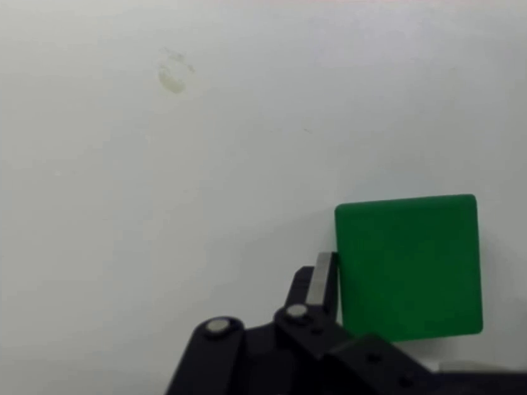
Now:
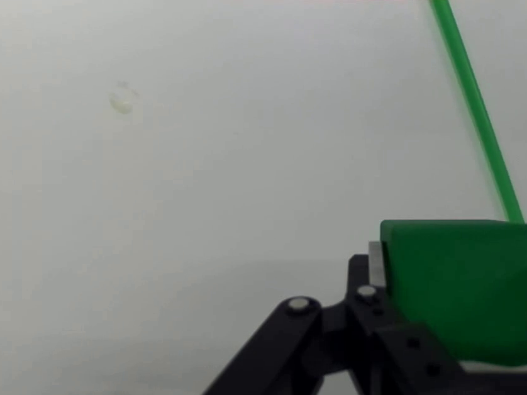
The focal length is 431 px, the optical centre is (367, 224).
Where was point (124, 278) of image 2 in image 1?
[142, 295]
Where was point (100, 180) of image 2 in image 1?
[132, 169]
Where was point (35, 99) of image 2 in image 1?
[72, 63]
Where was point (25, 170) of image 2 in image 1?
[45, 147]
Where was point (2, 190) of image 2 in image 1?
[13, 168]
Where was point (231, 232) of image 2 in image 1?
[284, 250]
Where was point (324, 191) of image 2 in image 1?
hidden
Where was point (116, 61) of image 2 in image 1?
[174, 28]
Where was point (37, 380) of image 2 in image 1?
out of view
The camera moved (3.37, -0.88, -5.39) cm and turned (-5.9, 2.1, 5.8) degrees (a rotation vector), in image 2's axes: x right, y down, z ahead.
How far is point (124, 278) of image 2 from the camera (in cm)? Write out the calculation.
Same point in image 1: (142, 295)
Lens distortion: small
Without the rotation = (142, 295) rotated by (5.9, -2.1, -5.8) degrees = (131, 274)
Disparity in x = 131 - 124 = 7 px, too small to triangulate
Depth: about 24.9 cm
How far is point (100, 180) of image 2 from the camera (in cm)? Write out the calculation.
Same point in image 1: (132, 169)
Lens distortion: small
Without the rotation = (132, 169) rotated by (5.9, -2.1, -5.8) degrees = (100, 148)
Disparity in y = 148 - 180 = -32 px
Pixels from centre = 148 - 224 = -76 px
Depth = (focal length * move down - pixels from centre * move ahead) / disparity = (431 * (-0.88) - (-76) * (-5.39)) / (-32) = (-379.28 - 409.64) / (-32) = -788.92 / (-32) = 24.7 cm
